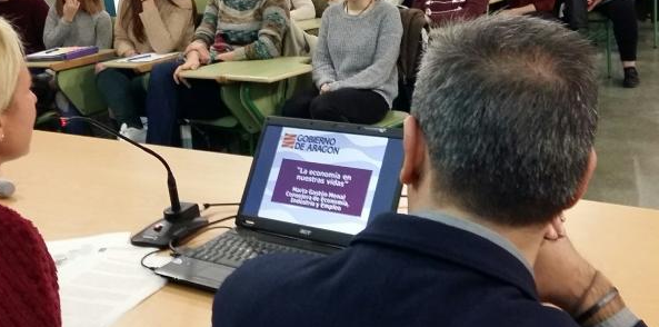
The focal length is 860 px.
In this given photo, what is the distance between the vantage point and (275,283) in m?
0.88

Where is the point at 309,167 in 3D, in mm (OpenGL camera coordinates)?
(-41, -8, -1757)

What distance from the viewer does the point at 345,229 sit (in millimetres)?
1678

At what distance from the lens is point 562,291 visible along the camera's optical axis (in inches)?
41.8

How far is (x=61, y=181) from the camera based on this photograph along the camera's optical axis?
7.63 feet

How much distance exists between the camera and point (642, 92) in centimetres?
530

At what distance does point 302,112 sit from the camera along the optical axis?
3.79m

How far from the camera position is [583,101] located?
87 cm

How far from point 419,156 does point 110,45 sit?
4276 millimetres

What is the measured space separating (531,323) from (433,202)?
19 centimetres

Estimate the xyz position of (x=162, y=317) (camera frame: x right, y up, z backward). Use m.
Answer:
(-0.30, -0.27, -1.53)

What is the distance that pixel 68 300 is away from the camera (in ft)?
5.28

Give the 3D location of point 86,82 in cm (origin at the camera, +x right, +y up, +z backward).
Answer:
(-129, 43, -451)

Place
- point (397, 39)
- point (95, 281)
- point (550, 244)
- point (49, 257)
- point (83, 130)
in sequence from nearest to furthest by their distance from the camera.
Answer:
point (550, 244), point (49, 257), point (95, 281), point (397, 39), point (83, 130)

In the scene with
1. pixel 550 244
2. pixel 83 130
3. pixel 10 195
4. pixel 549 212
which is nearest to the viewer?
pixel 549 212

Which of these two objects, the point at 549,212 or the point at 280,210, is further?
the point at 280,210

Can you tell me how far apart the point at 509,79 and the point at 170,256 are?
1084mm

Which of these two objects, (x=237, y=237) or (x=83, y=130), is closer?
(x=237, y=237)

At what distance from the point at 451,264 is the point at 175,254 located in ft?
3.52

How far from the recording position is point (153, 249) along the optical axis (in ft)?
5.92

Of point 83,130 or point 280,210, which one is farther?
point 83,130

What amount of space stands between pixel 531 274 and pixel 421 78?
9.2 inches

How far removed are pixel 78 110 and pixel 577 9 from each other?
10.0 feet
